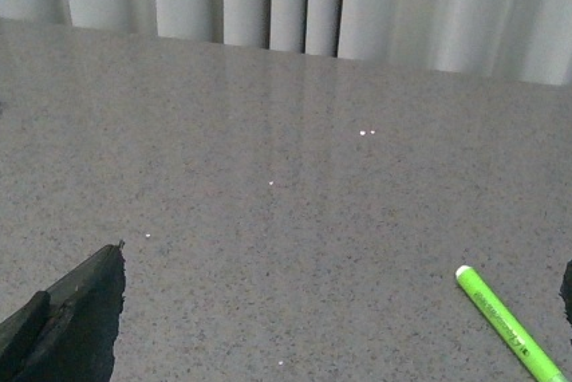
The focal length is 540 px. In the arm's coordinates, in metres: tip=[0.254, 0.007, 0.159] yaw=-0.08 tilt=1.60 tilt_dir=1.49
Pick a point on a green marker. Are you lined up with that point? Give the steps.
Green marker: pixel (524, 347)
Spot straight below the gripper: below the picture
Error right in the picture ≈ 0.150 m
Error up in the picture ≈ 0.164 m
Picture right, in the arm's axes = (cos(yaw), sin(yaw)) = (cos(-0.08), sin(-0.08)) = (0.997, -0.080)
Picture up, in the arm's axes = (-sin(yaw), cos(yaw)) = (0.080, 0.997)
Move = error right × picture right + error up × picture up = 0.150 × (0.997, -0.080) + 0.164 × (0.080, 0.997) = (0.163, 0.152) m
Goal = tip + move = (0.254, 0.007) + (0.163, 0.152) = (0.417, 0.159) m
Length of the move = √(0.163² + 0.152²) = 0.223 m
Lined up (within 0.02 m)? 0.223 ≥ 0.02, so no
